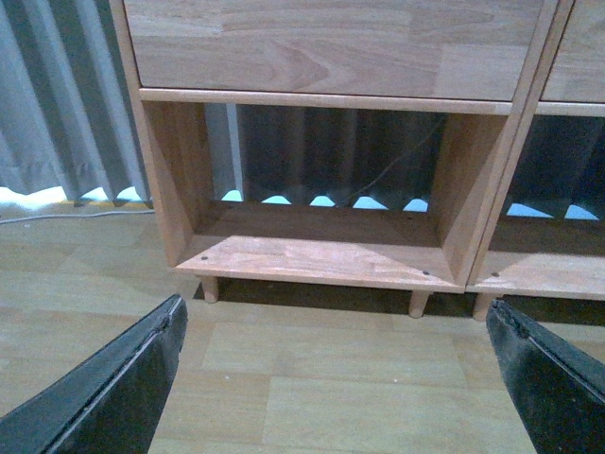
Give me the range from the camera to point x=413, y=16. 482 millimetres
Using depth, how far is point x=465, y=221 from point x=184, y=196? 558 millimetres
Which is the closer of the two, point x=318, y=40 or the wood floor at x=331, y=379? point x=318, y=40
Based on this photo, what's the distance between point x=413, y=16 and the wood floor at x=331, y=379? 596 millimetres
